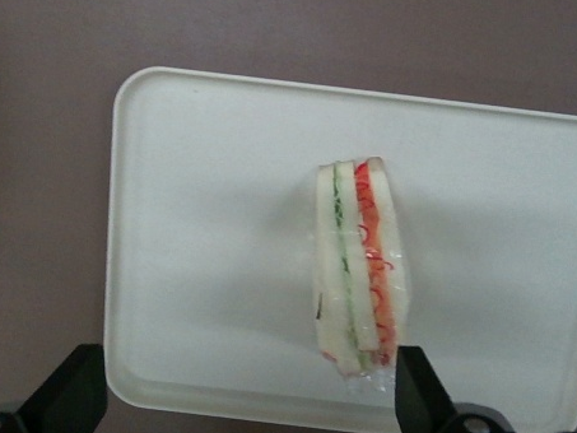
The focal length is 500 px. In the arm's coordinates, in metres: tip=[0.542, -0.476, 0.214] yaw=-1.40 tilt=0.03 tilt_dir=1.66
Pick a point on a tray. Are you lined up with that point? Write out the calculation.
Tray: pixel (212, 200)
Going straight down, the gripper lands at: (281, 217)
Offset right in the image ≈ -0.052 m
Offset up in the image ≈ 0.014 m
Image right, in the arm's axes = (cos(yaw), sin(yaw)) = (cos(-1.40), sin(-1.40)) = (0.170, -0.985)
Image up, in the arm's axes = (-sin(yaw), cos(yaw)) = (0.985, 0.170)
Move = offset right · image right + offset up · image up = -0.052 · (0.170, -0.985) + 0.014 · (0.985, 0.170) = (0.005, 0.054) m
New position = tip + move = (0.542, -0.476) + (0.005, 0.054) = (0.547, -0.422) m
Distance to move = √(0.005² + 0.054²) = 0.054 m
Lined up (within 0.02 m)? 0.054 ≥ 0.02, so no
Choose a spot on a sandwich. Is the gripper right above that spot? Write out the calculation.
Sandwich: pixel (358, 264)
Going straight down, the gripper lands at: (281, 217)
Offset right in the image ≈ 0.052 m
Offset up in the image ≈ -0.020 m
Image right, in the arm's axes = (cos(yaw), sin(yaw)) = (cos(-1.40), sin(-1.40)) = (0.170, -0.985)
Image up, in the arm's axes = (-sin(yaw), cos(yaw)) = (0.985, 0.170)
Move = offset right · image right + offset up · image up = 0.052 · (0.170, -0.985) + (-0.020) · (0.985, 0.170) = (-0.011, -0.055) m
New position = tip + move = (0.542, -0.476) + (-0.011, -0.055) = (0.531, -0.531) m
Distance to move = √((-0.011)² + (-0.055)²) = 0.056 m
Lined up (within 0.02 m)? 0.056 ≥ 0.02, so no
